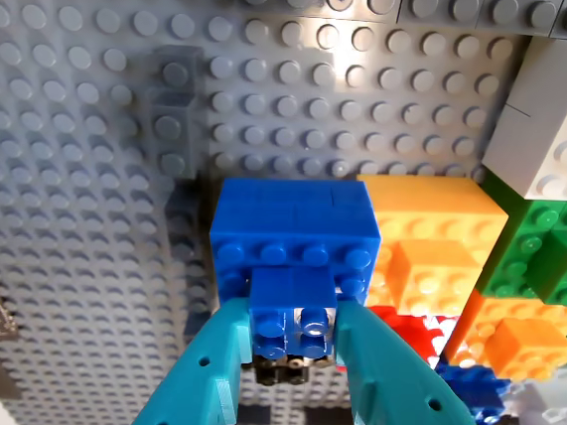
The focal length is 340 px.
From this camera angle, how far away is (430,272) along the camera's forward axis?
7.5 centimetres

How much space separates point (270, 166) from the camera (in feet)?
0.30

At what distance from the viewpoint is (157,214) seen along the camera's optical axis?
0.10 metres

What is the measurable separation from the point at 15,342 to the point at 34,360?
1.3 centimetres

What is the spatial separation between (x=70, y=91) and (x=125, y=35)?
20 millimetres

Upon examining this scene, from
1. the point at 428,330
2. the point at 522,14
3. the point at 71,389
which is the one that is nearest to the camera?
the point at 522,14

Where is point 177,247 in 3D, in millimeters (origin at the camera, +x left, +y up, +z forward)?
(26, -8, 83)

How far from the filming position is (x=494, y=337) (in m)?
0.10

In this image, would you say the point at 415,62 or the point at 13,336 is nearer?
the point at 415,62

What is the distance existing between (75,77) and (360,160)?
0.232ft

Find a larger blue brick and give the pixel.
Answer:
[293, 220]

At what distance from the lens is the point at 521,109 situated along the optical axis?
0.259 ft

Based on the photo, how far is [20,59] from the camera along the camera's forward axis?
76 mm

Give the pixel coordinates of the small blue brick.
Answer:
(293, 300)

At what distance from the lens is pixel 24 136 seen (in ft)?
0.28

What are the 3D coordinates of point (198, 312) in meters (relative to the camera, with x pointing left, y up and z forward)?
(0.030, -0.036, 0.123)

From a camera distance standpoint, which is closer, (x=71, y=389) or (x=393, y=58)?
(x=393, y=58)

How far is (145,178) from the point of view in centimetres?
9.3

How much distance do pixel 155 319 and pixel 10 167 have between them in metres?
0.07
